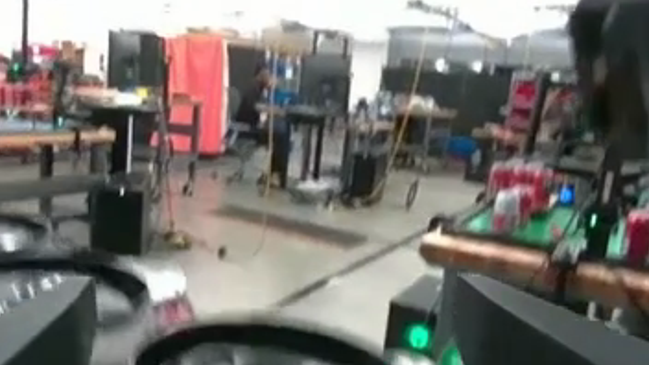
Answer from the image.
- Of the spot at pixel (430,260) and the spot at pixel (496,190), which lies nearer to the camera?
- The spot at pixel (430,260).
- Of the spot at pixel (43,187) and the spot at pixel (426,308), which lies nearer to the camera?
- The spot at pixel (426,308).
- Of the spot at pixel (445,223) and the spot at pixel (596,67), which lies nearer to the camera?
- The spot at pixel (596,67).
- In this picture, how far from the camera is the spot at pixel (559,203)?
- 2.2 meters.
